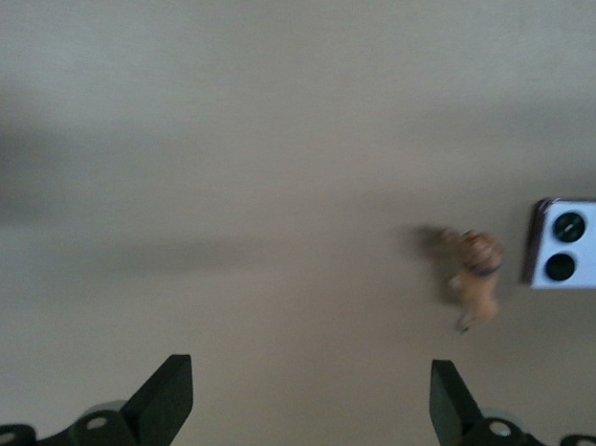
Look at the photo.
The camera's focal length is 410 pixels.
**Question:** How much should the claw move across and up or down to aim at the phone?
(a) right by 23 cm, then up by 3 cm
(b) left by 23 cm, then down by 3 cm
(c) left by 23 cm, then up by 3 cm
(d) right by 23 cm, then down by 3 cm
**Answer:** (a)

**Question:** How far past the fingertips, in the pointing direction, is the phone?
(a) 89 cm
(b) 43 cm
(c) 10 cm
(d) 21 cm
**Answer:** (d)

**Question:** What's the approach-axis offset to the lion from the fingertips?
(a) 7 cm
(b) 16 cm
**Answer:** (b)

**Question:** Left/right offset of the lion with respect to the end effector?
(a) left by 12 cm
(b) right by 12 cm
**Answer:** (b)

